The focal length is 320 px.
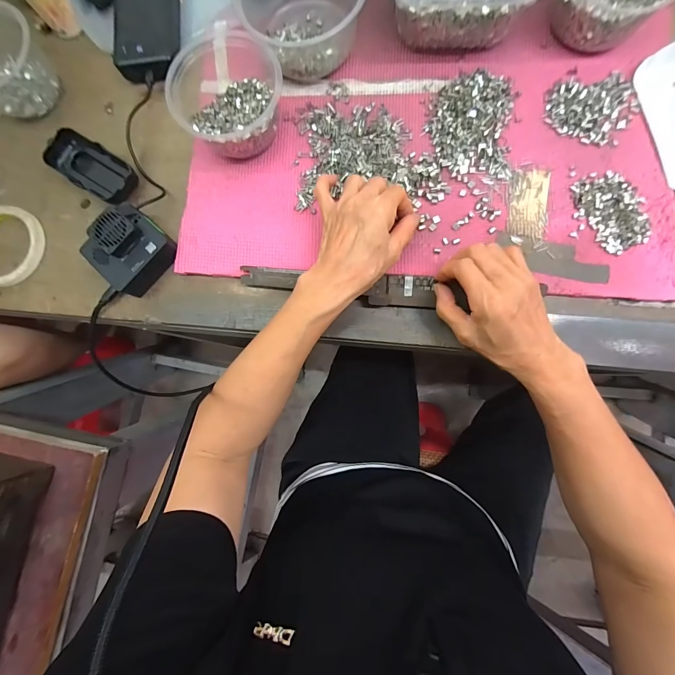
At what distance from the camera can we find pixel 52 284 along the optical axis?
0.379 m

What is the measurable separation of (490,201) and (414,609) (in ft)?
1.221

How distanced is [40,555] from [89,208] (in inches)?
16.66

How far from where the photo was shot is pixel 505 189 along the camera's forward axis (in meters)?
0.344

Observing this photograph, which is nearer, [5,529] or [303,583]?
[303,583]

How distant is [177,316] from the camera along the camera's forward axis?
1.220 feet

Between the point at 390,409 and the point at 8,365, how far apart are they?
692 mm

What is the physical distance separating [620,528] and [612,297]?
0.697ft

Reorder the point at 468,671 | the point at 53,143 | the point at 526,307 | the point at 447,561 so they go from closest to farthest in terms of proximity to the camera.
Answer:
the point at 468,671
the point at 526,307
the point at 447,561
the point at 53,143

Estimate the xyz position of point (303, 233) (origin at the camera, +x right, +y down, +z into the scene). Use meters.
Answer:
(-0.038, -0.117, 0.360)

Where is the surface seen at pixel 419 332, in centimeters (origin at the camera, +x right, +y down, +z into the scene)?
(8.9, -0.5, 34.8)

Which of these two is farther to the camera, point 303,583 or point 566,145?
point 566,145

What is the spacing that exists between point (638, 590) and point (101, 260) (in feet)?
1.880

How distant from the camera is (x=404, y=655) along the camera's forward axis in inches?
7.41

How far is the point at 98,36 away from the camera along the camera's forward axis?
41.1 centimetres

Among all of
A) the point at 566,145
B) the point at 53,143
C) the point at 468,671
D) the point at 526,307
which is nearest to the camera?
the point at 468,671

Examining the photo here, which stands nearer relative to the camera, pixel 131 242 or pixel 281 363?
pixel 281 363

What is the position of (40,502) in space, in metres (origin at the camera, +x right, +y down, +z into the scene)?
(-0.353, 0.196, 0.382)

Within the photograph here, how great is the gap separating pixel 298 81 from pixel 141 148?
0.673 feet

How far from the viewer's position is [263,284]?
35.1 cm

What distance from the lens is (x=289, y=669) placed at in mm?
171

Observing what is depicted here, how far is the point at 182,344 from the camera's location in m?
1.120

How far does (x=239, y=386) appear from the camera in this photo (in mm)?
296
